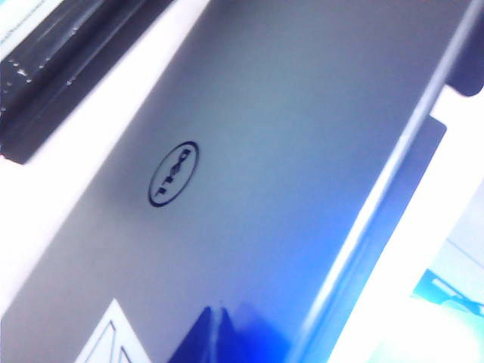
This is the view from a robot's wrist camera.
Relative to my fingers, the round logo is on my left.
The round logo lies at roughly 17.6 cm from the camera.
